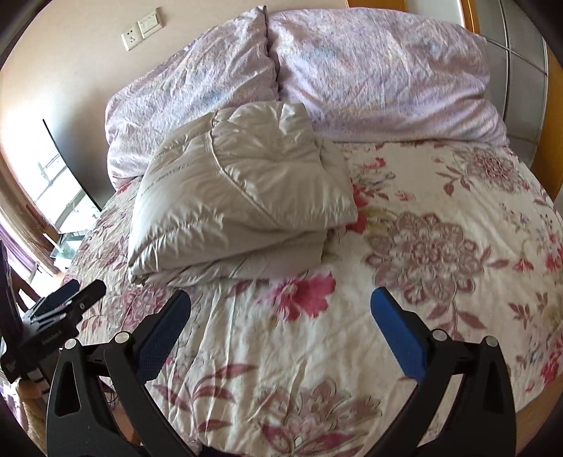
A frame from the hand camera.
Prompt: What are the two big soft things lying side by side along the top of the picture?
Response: Pillows

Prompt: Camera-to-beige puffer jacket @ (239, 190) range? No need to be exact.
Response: 189 millimetres

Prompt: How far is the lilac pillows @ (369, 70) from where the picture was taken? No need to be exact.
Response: 310 millimetres

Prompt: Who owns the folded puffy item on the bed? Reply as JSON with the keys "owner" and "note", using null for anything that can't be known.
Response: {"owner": null, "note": "The photo can't show who owns it."}

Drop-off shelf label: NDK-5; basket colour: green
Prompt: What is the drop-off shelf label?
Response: NDK-5

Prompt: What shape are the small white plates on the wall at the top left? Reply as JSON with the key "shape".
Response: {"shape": "rectangular"}

